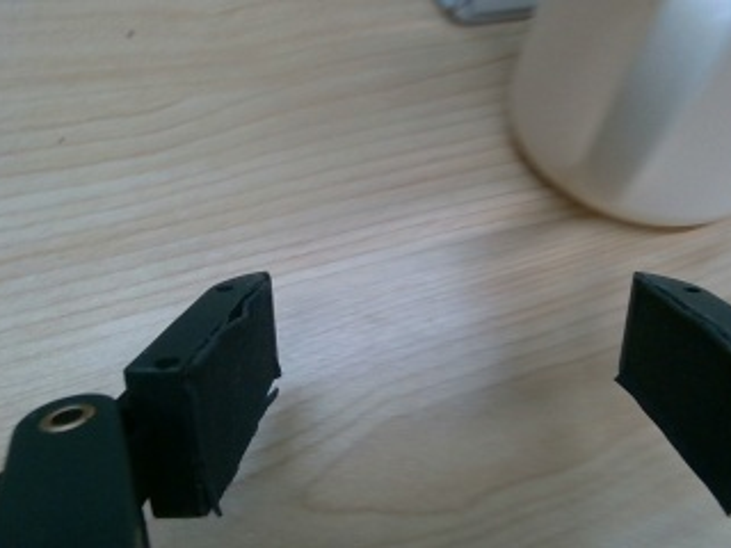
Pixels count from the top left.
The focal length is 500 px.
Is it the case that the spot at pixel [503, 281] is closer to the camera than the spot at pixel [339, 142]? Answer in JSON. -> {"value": true}
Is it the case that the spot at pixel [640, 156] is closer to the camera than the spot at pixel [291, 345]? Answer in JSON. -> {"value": true}
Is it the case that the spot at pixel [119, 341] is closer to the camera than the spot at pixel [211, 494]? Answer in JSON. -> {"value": false}
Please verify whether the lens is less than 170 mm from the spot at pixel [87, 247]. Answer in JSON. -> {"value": true}
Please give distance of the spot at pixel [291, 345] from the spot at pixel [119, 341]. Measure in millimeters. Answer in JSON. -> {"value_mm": 41}
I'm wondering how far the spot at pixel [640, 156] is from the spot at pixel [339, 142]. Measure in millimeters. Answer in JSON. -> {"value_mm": 90}
